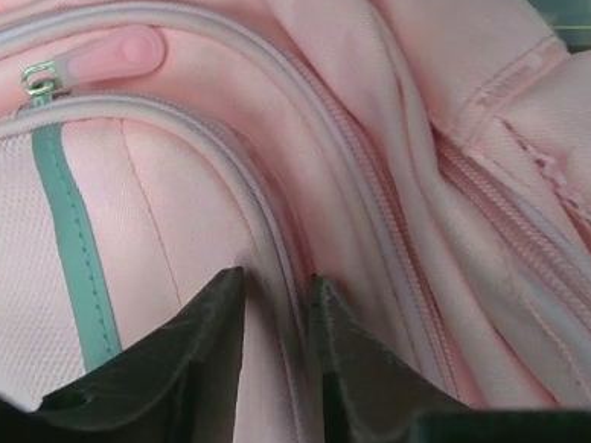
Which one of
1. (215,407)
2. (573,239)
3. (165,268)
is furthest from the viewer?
(165,268)

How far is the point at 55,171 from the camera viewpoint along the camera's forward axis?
0.493 ft

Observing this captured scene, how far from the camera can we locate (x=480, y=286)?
0.410ft

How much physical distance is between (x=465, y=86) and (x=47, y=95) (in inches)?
4.25

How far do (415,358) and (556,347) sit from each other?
0.029 meters

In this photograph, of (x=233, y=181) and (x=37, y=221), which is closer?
(x=233, y=181)

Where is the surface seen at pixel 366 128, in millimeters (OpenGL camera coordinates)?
(16, 21, -132)

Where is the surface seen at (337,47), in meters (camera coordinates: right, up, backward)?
(0.010, 0.040, -0.135)

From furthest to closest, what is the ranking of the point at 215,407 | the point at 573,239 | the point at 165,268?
the point at 165,268, the point at 573,239, the point at 215,407

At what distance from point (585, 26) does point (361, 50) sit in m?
0.075

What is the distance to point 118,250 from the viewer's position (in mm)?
147

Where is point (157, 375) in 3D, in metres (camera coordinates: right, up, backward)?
(-0.019, -0.021, -0.085)

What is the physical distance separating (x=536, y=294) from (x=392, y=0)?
0.073m

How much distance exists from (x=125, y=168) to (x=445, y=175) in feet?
0.249

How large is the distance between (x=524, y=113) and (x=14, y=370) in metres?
0.149

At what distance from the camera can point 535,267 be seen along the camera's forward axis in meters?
0.122

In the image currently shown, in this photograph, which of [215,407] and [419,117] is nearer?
[215,407]

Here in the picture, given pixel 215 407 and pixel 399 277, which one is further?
pixel 399 277

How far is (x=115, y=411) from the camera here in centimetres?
6.9

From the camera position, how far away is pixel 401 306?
0.427ft

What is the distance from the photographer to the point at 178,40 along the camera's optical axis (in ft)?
0.487

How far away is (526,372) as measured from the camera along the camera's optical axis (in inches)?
4.92

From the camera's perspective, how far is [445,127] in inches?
4.98
